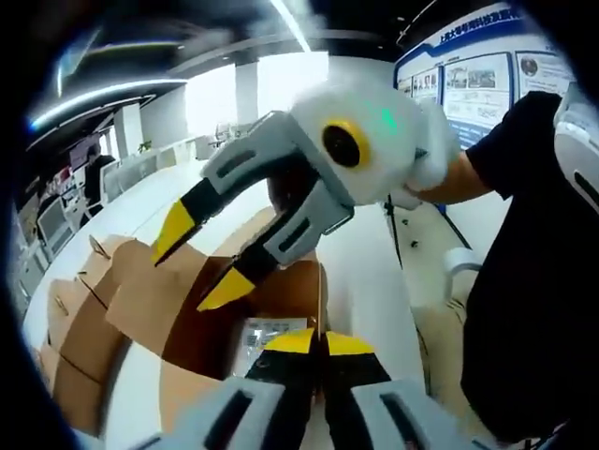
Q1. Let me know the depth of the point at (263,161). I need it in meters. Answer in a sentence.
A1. The distance between the lens and the point at (263,161) is 0.114 m.

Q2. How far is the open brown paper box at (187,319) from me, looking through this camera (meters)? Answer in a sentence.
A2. Along the camera's viewing axis, the open brown paper box at (187,319) is 0.111 m out.

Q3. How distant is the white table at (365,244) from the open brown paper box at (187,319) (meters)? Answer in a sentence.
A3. Between the open brown paper box at (187,319) and the white table at (365,244), the distance is 0.264 m.

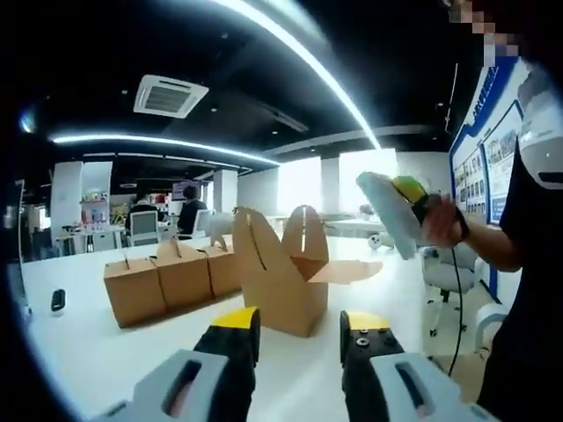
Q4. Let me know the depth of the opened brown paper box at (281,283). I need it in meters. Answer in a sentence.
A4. The distance between the lens and the opened brown paper box at (281,283) is 0.208 m.

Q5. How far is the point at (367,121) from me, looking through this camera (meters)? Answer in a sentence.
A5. Along the camera's viewing axis, the point at (367,121) is 2.856 m out.

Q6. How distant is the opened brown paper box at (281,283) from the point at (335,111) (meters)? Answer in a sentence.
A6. Between the point at (335,111) and the opened brown paper box at (281,283), the distance is 3.493 m.

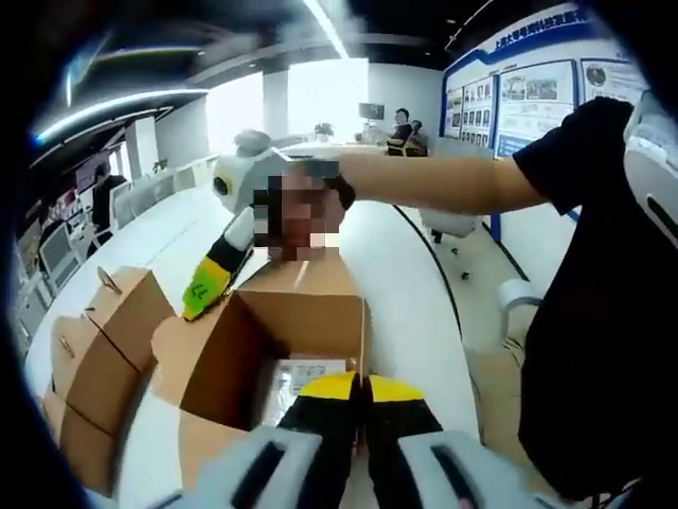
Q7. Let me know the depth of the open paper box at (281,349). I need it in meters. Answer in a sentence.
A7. The distance between the lens and the open paper box at (281,349) is 0.185 m.

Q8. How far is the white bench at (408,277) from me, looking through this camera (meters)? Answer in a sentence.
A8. Along the camera's viewing axis, the white bench at (408,277) is 0.306 m out.

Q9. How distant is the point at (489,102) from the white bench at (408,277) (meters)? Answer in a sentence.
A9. Between the white bench at (408,277) and the point at (489,102), the distance is 2.527 m.

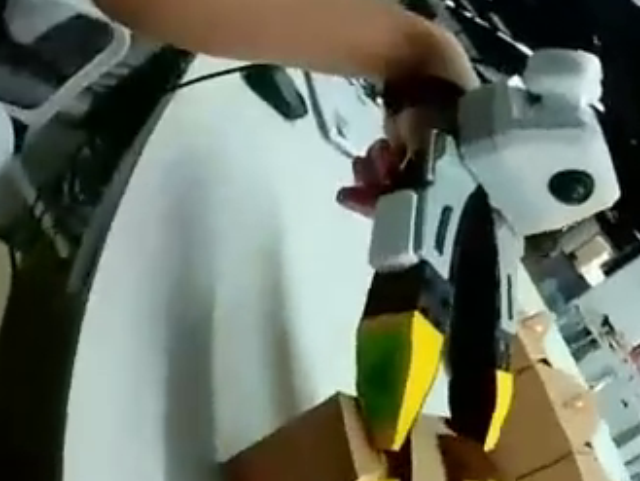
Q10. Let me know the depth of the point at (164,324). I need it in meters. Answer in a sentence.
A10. The distance between the lens and the point at (164,324) is 0.201 m.

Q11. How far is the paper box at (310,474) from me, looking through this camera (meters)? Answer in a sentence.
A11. Along the camera's viewing axis, the paper box at (310,474) is 0.130 m out.

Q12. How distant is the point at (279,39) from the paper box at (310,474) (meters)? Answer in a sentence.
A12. Between the paper box at (310,474) and the point at (279,39), the distance is 0.231 m.

